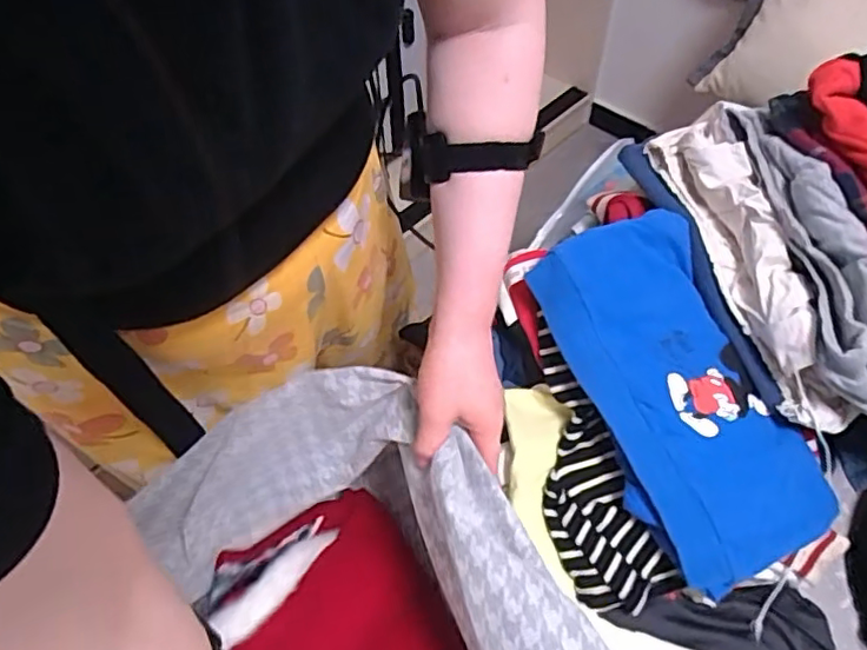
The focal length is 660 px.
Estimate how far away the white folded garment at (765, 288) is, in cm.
73.6
